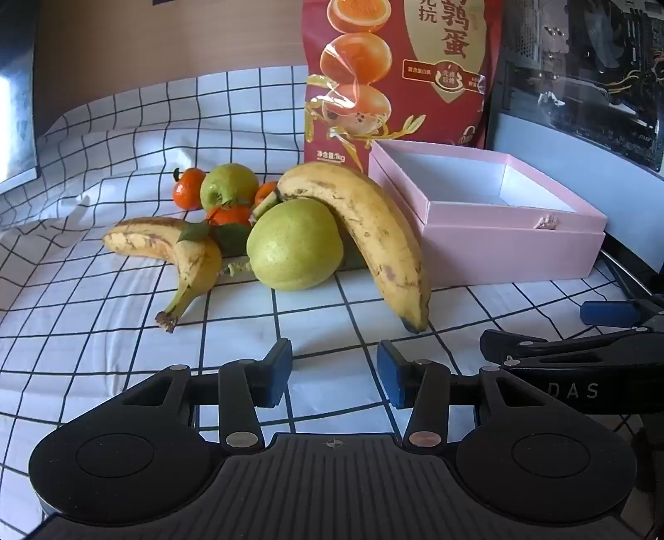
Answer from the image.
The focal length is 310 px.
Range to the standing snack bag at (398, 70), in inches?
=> 12.1in
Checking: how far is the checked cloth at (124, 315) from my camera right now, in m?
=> 0.188m
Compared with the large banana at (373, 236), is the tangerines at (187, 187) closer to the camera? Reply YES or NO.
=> NO
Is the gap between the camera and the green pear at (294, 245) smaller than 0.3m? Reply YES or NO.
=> YES
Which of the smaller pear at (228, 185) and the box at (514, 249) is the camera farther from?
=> the smaller pear
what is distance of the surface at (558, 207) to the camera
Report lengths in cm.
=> 26.8cm
